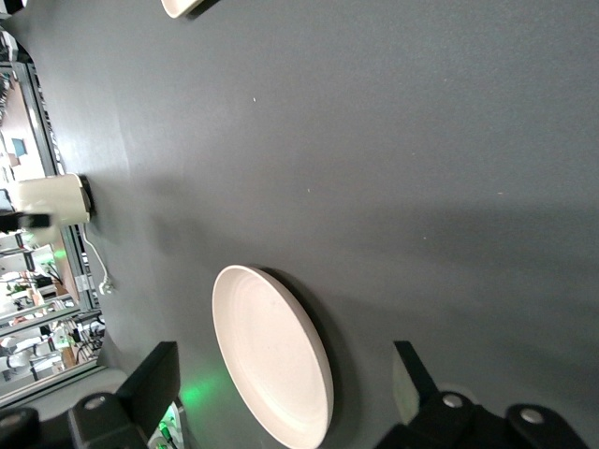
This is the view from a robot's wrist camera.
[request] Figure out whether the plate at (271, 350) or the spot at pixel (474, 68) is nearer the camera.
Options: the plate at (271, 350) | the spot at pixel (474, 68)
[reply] the spot at pixel (474, 68)
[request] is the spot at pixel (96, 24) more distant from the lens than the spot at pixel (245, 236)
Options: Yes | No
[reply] Yes
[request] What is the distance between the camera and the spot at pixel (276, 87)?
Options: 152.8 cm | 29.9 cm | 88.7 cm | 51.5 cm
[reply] 29.9 cm
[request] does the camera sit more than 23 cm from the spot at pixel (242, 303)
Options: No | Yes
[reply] Yes
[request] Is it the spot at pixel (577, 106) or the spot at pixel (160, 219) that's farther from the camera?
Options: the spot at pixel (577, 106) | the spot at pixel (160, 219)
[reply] the spot at pixel (160, 219)
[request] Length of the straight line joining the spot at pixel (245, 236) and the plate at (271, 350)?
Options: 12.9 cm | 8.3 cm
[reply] 12.9 cm
